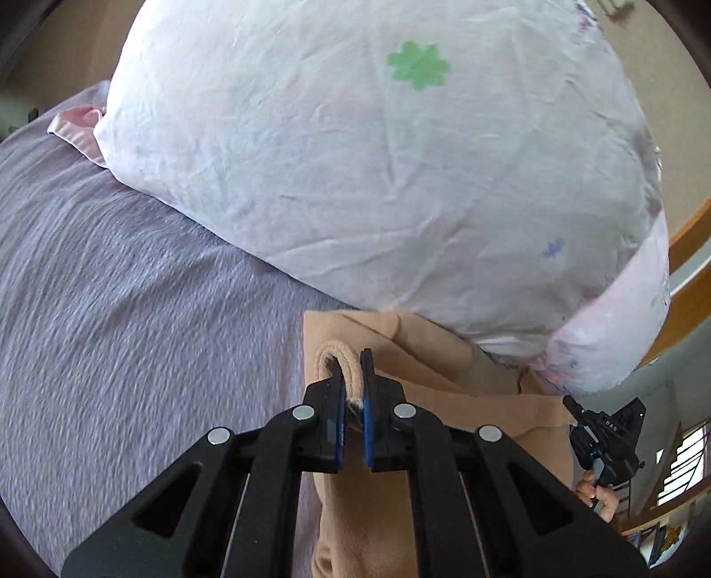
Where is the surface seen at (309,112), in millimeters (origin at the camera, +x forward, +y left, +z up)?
(84, 16, 65)

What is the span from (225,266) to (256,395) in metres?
0.070

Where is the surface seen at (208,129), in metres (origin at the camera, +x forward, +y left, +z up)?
(0.086, 0.060, 0.066)

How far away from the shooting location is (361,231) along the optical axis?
0.119 meters

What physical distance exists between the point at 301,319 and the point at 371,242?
0.212 ft

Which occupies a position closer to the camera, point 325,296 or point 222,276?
point 222,276

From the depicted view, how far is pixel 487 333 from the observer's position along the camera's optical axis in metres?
0.189

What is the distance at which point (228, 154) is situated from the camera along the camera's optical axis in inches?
3.73

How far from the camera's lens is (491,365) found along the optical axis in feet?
0.753

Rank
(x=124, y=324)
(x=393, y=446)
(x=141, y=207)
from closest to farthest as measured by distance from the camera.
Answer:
(x=393, y=446), (x=124, y=324), (x=141, y=207)

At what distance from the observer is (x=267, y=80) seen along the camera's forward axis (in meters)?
0.074

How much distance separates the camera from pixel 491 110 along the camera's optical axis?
0.084m

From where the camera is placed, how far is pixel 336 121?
8.6 centimetres

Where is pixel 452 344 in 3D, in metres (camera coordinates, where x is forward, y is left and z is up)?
(0.178, -0.068, -0.038)

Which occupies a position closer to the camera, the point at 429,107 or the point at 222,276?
the point at 429,107

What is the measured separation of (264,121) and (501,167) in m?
0.100

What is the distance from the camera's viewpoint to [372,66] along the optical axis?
74 mm

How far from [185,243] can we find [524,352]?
0.999 ft

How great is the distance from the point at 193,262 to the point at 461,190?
135 millimetres

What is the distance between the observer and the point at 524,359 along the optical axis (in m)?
0.251

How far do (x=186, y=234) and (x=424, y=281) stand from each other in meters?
0.134

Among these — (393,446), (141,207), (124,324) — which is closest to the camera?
(393,446)

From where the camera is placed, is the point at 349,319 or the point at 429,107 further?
the point at 349,319
